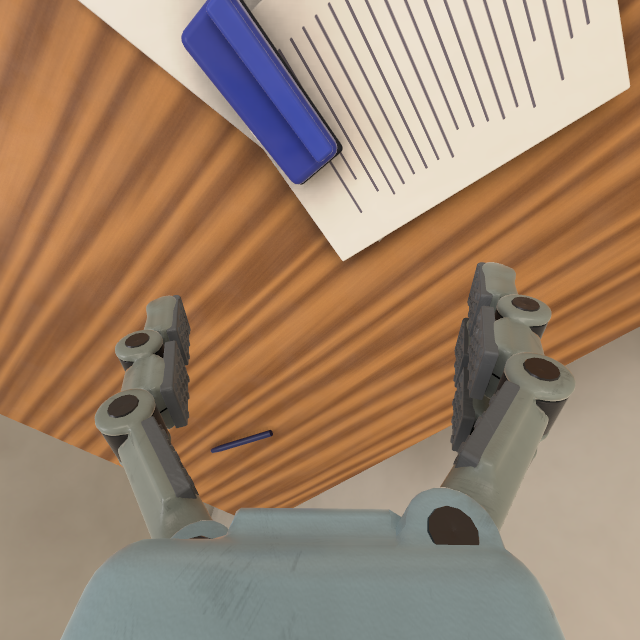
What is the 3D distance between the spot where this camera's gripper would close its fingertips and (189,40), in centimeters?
25.3

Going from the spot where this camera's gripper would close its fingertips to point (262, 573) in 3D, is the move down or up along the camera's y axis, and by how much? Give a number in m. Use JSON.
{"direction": "down", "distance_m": 0.039}

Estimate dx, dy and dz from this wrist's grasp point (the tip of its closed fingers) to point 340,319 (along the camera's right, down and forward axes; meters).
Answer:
(0.027, 0.003, 0.329)

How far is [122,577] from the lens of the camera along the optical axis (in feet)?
0.15

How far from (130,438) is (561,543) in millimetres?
1009

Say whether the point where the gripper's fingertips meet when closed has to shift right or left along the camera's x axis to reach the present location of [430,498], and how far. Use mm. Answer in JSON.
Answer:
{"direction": "right", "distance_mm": 17}

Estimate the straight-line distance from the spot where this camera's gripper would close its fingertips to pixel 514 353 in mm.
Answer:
76

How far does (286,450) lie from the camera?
654 millimetres

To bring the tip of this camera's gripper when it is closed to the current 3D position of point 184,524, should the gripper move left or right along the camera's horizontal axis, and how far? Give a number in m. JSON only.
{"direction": "left", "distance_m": 0.030}

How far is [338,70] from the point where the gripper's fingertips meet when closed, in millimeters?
263

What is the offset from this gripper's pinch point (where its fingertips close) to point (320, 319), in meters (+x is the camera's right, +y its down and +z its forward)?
(-0.001, 0.003, 0.329)

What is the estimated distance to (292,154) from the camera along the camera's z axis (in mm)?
299

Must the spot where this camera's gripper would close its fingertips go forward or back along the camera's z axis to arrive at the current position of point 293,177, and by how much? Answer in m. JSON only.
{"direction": "forward", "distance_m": 0.164}

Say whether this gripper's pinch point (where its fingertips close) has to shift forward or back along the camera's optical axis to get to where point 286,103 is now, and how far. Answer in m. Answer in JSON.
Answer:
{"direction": "forward", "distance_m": 0.124}

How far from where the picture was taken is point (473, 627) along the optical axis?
0.138ft

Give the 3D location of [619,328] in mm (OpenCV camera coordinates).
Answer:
(414, 12, 472)

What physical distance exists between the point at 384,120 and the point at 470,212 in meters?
0.14

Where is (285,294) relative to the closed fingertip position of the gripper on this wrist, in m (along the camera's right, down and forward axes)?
(-0.047, -0.030, 0.307)

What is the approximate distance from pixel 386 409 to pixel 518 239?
32.7cm

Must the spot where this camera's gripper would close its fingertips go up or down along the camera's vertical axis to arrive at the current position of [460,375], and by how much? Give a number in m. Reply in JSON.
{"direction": "down", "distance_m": 0.023}
